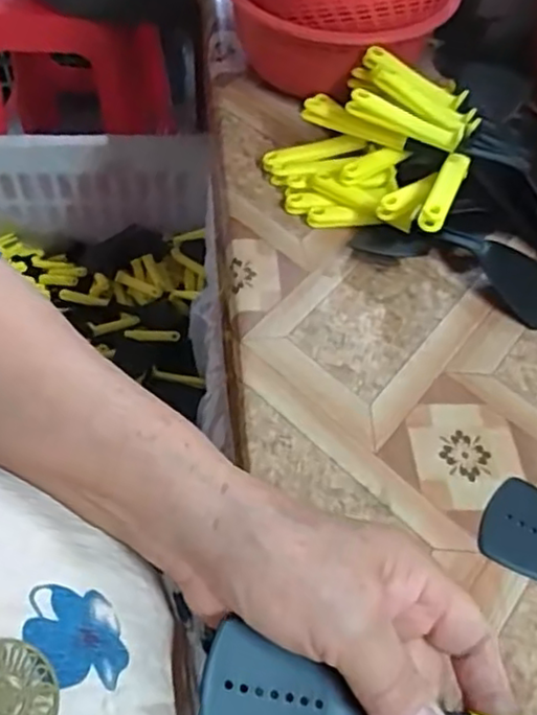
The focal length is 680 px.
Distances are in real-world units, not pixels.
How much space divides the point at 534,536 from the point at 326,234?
8.92 inches

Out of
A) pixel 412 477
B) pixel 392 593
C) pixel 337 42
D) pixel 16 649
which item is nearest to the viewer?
pixel 16 649

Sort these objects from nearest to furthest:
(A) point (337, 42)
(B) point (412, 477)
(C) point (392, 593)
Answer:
(C) point (392, 593) < (B) point (412, 477) < (A) point (337, 42)

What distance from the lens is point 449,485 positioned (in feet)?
1.214

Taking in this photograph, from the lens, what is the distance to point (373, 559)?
0.865ft

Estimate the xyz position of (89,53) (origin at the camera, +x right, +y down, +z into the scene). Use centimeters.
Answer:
(-30.8, -52.3, 112.1)

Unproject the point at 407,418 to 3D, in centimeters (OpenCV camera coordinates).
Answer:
(7.7, 3.4, 39.2)

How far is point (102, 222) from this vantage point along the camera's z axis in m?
1.047

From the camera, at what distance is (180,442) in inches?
10.87

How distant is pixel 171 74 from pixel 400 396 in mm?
1362

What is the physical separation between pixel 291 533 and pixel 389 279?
0.237m

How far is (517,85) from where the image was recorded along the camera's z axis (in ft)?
1.635

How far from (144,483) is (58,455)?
0.043 m

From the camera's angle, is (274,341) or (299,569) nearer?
(299,569)

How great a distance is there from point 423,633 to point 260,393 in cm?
15.7

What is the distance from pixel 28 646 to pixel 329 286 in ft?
0.930

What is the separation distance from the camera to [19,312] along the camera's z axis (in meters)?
0.294

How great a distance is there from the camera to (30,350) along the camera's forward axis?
283 mm

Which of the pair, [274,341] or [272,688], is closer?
[272,688]

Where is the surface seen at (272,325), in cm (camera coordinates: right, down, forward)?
(0.2, -2.0, 42.0)

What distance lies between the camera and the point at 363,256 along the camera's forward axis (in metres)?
0.456

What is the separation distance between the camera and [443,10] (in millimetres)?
492

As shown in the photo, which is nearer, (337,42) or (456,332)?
(456,332)
